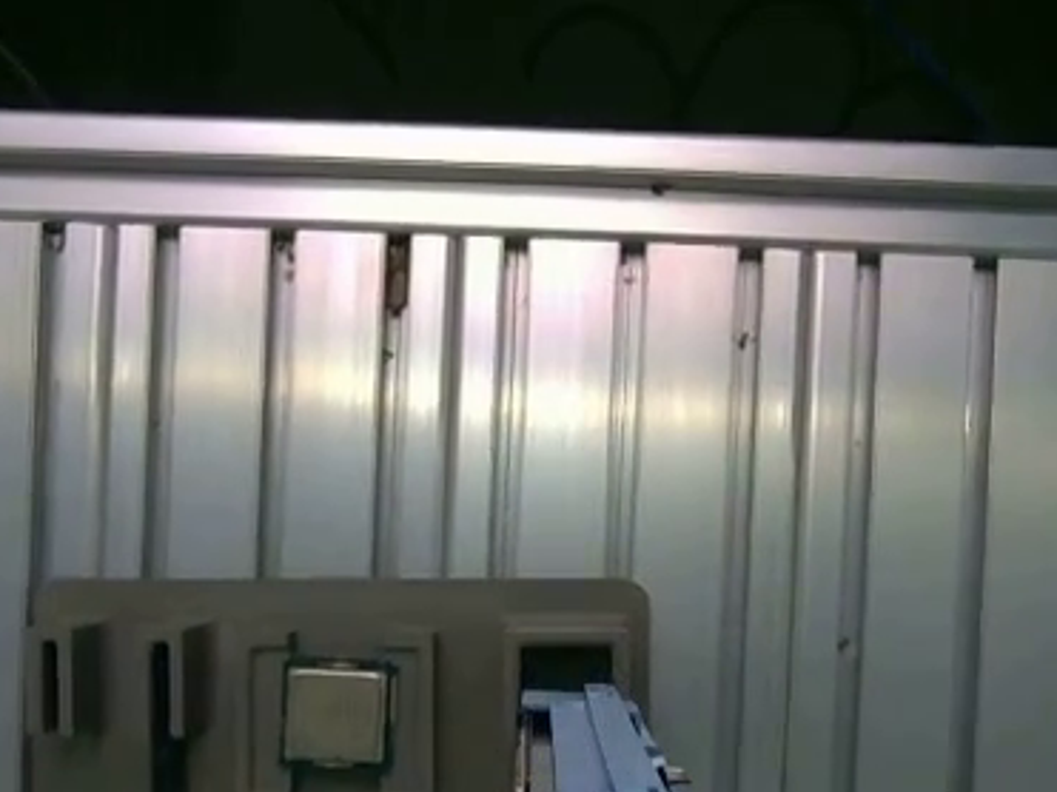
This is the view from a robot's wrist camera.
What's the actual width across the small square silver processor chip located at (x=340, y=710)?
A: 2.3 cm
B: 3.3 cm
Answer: B
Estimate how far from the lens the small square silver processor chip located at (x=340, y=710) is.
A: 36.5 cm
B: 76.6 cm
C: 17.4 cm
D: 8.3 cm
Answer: A
